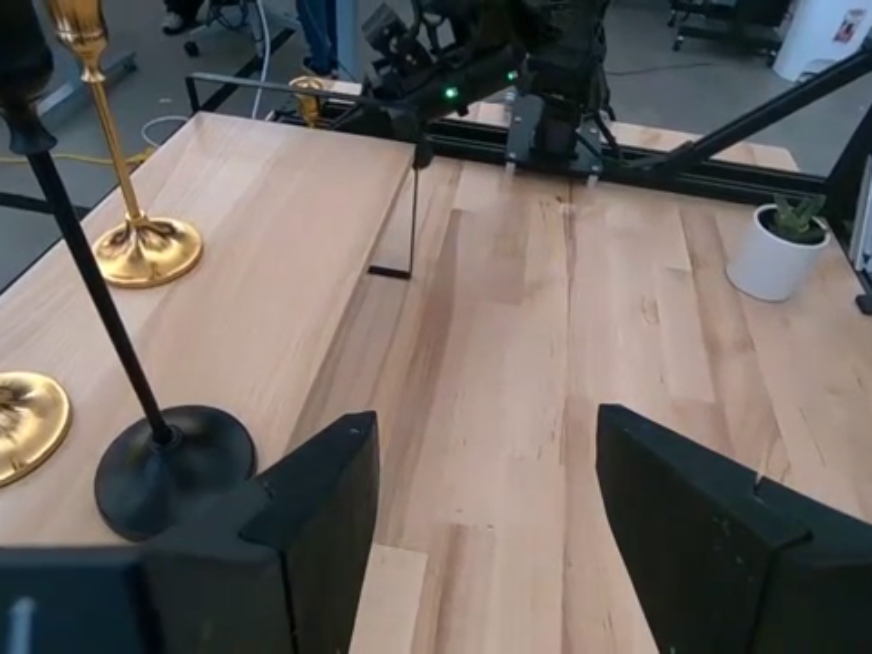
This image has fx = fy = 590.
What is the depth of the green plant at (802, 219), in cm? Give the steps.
Actual size ≈ 5.0 cm
Edge pixels: (773, 218), (820, 221)
Size in the image = sqrt((820 - 773)^2 + (221 - 218)^2) = 47 px
Distance from the camera = focal length * actual size / size in the image = 590 * 5.0 / 47 = 62.8 cm
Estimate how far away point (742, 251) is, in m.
0.633
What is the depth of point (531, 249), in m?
0.658
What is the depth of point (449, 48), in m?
0.503
